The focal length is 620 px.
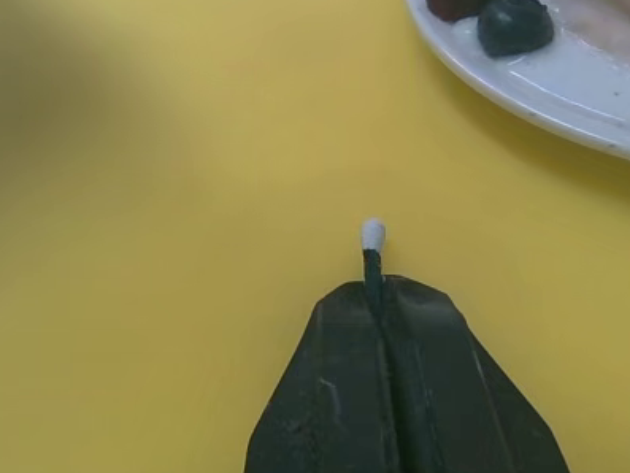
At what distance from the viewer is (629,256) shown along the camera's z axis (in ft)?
0.338

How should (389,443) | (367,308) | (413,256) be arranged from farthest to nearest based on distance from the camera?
1. (413,256)
2. (367,308)
3. (389,443)

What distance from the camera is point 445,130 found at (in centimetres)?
12.4

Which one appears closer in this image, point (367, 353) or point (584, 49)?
point (367, 353)

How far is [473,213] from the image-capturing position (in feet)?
0.362

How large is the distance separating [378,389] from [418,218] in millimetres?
48

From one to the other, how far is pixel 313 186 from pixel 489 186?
33 mm

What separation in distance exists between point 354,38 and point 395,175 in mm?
46

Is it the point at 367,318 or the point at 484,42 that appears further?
the point at 484,42

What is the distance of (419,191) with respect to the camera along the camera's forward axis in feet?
0.374

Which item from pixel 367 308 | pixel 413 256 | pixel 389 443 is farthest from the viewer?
pixel 413 256

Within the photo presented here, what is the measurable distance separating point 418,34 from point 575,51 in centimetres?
4.2

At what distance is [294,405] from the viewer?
0.068m

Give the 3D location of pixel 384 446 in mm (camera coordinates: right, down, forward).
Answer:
(7, 21, 61)

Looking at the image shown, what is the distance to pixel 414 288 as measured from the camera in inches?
3.49

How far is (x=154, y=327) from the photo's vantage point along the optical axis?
9.8 centimetres

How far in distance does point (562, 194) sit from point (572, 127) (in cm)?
1.3

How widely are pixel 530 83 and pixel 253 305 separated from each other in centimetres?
6.5

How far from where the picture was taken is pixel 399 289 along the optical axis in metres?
0.088

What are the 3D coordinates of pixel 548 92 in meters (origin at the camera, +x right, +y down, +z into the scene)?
(0.042, -0.026, 0.110)

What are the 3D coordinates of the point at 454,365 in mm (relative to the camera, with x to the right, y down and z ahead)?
(16, 15, 70)

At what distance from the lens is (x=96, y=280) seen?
10.5 centimetres

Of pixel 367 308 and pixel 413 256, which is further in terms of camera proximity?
pixel 413 256
